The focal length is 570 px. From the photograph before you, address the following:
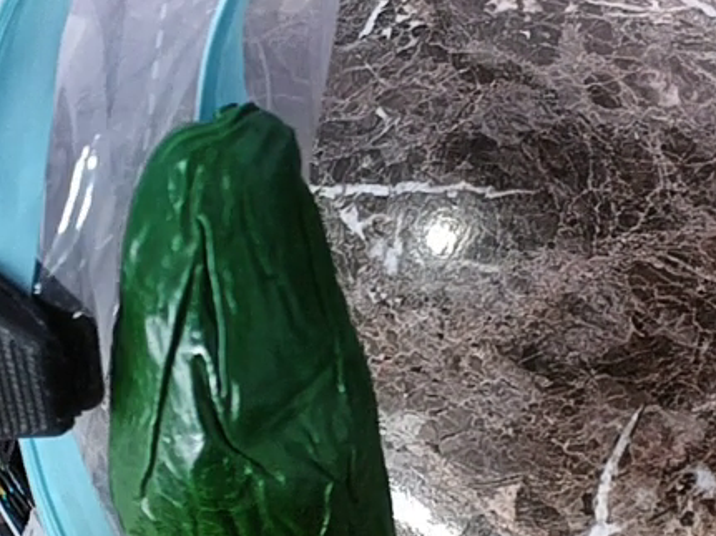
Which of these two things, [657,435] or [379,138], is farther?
[379,138]

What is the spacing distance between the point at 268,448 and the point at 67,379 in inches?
1.03

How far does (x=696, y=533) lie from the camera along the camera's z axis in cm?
16.8

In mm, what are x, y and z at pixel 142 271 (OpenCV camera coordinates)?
(-26, 0, 65)

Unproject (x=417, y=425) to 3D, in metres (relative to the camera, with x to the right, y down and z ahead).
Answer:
(0.026, 0.066, 0.233)

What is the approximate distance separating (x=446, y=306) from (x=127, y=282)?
0.606 feet

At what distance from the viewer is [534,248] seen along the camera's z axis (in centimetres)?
22.4

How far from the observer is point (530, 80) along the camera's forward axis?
0.238 meters

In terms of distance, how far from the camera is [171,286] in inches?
2.47

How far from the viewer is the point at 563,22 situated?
9.25 inches

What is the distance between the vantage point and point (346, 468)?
6.8 centimetres

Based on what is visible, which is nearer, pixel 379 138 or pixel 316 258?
pixel 316 258

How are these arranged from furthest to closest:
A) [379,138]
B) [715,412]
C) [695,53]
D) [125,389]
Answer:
[379,138]
[695,53]
[715,412]
[125,389]

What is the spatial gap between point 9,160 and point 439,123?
0.715 feet

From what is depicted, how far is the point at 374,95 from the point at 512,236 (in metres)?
0.104

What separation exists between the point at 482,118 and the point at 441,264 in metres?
0.069

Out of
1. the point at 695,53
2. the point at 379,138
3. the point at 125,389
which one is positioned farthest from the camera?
the point at 379,138

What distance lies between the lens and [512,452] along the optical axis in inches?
8.30

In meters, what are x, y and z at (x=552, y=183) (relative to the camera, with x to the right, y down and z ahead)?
(0.081, -0.035, 0.225)

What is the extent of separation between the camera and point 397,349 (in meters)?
0.245

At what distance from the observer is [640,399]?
19.1 centimetres

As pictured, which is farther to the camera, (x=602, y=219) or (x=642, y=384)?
(x=602, y=219)

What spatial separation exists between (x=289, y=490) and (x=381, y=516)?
0.049 ft
